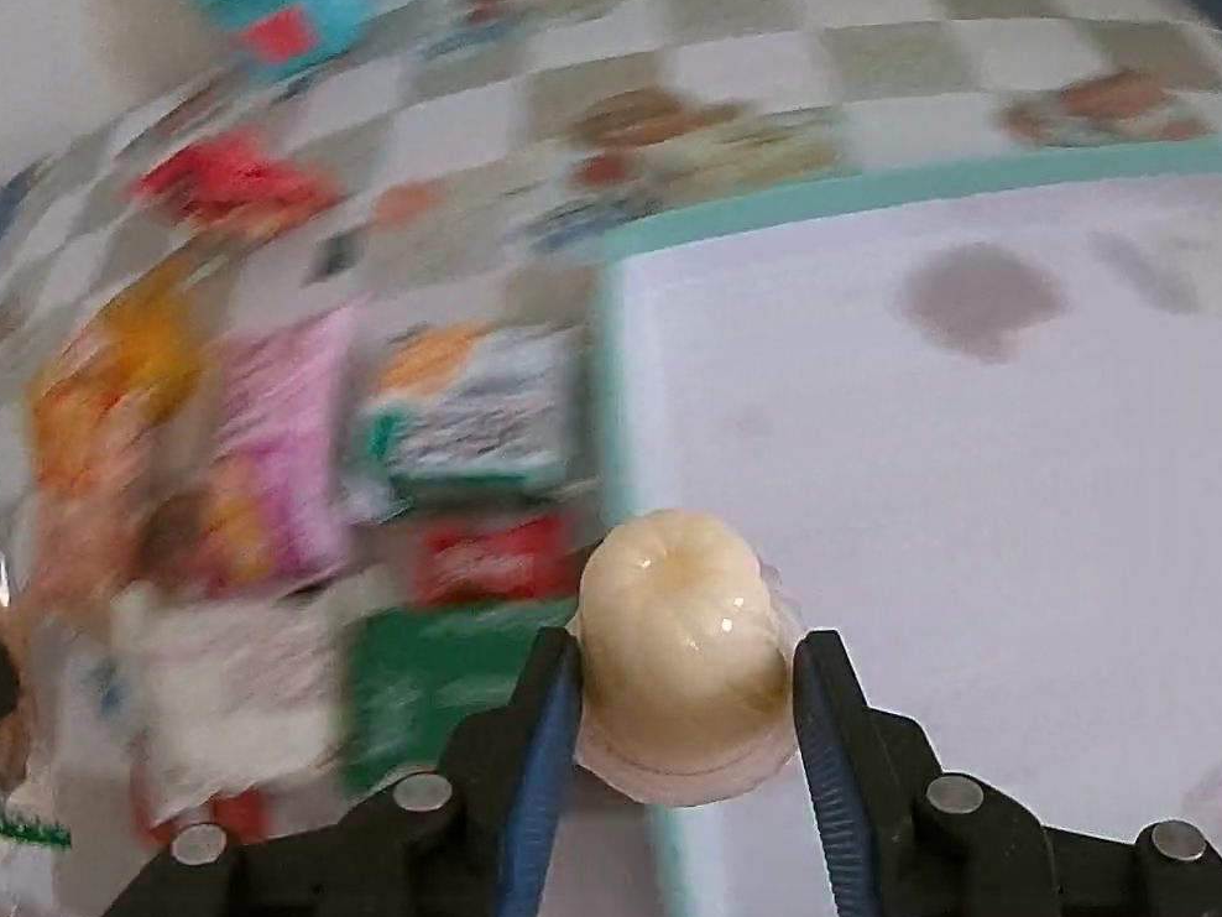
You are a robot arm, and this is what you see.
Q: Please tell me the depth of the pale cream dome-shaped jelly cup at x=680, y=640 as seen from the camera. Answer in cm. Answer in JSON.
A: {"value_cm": 9.7}
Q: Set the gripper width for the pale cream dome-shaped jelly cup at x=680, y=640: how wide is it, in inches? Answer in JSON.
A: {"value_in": 1.2}
